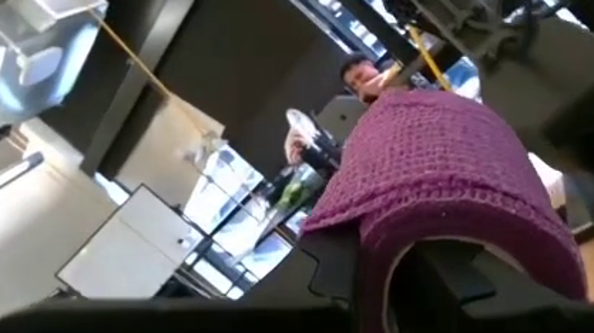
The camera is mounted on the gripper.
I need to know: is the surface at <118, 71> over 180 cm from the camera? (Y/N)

Y

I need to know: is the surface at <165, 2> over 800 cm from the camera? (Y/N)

N

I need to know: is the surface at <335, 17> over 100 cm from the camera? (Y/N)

Y

